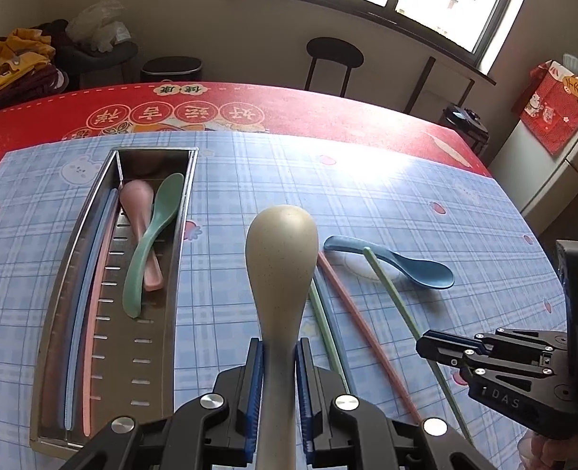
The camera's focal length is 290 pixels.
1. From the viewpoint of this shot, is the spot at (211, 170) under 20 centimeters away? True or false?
false
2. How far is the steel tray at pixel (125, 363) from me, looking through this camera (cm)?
17.2 centimeters
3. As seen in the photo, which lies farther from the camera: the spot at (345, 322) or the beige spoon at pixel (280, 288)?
the spot at (345, 322)
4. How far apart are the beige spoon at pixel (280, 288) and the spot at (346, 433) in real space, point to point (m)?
0.069 meters
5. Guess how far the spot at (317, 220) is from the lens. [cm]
31.2 centimeters
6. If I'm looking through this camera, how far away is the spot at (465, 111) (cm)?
118.9 centimeters
